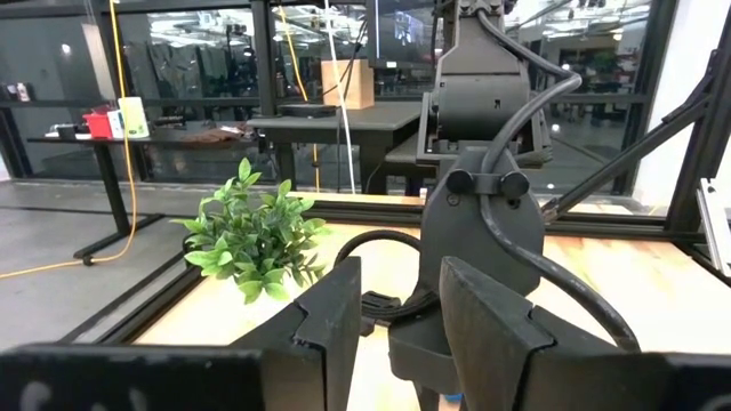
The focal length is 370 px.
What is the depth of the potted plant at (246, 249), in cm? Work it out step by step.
Actual size ≈ 12.7 cm
Endpoints: (215, 278), (302, 198)
Apparent size = √((302 - 215)² + (278 - 198)²) = 118 px
Depth = focal length × actual size / apparent size = 370 × 12.7 / 118 = 39.8 cm
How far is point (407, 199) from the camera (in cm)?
79.8
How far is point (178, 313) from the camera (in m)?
0.459
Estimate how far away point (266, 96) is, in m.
1.156
